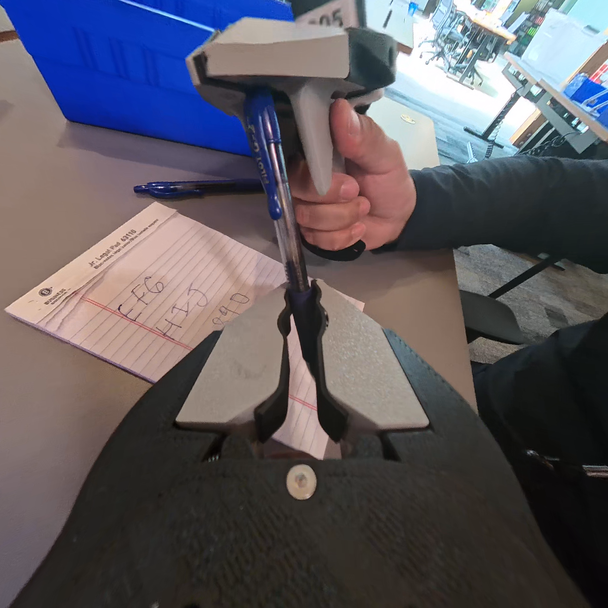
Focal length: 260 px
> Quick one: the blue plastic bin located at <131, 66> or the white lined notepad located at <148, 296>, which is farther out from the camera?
the blue plastic bin
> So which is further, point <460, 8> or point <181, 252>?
point <460, 8>
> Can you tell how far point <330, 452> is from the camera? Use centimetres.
about 15.7 centimeters
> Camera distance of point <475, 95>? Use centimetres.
about 419.3 centimeters
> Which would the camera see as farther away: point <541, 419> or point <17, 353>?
point <541, 419>
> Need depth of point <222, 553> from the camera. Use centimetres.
about 4.1 centimeters
